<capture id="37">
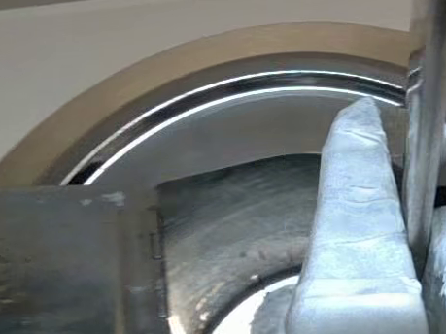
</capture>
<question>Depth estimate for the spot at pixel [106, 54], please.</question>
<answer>roughly 31.5 centimetres</answer>
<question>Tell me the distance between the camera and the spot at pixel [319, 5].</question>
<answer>roughly 31.0 centimetres</answer>
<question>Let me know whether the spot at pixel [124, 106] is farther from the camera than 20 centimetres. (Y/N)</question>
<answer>Y</answer>
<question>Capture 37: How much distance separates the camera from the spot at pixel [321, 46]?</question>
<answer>roughly 28.4 centimetres</answer>
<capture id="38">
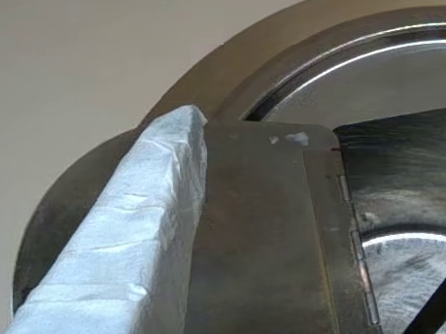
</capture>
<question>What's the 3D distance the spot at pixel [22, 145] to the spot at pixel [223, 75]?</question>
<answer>roughly 8.6 centimetres</answer>
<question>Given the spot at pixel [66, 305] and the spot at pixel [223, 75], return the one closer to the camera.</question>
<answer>the spot at pixel [66, 305]</answer>
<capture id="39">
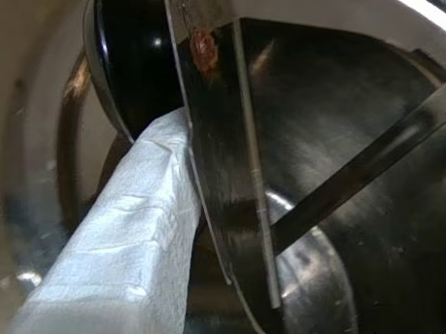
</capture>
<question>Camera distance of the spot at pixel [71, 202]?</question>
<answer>roughly 19.0 centimetres</answer>
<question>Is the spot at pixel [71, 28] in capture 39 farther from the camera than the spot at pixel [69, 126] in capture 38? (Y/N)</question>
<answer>N</answer>
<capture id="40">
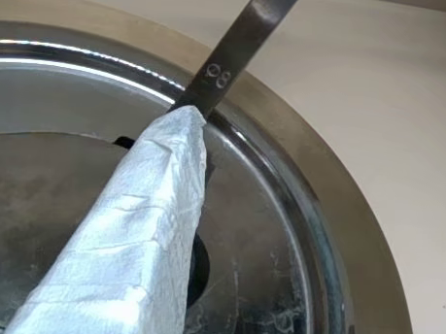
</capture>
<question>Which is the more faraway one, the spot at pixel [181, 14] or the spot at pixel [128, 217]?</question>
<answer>the spot at pixel [181, 14]</answer>
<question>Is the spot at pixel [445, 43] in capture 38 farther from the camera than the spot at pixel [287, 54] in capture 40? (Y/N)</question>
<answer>N</answer>
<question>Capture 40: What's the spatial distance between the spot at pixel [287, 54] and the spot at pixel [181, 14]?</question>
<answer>roughly 6.1 centimetres</answer>
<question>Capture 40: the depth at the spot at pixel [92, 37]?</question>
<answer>roughly 29.5 centimetres</answer>
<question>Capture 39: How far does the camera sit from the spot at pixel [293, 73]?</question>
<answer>roughly 23.7 centimetres</answer>
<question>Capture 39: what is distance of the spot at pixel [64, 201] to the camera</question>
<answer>roughly 18.9 centimetres</answer>
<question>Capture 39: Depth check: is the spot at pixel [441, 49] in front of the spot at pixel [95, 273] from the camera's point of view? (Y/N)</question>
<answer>N</answer>
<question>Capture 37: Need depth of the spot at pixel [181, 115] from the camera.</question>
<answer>roughly 28.0 centimetres</answer>
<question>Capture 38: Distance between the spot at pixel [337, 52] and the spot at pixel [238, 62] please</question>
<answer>roughly 4.3 centimetres</answer>
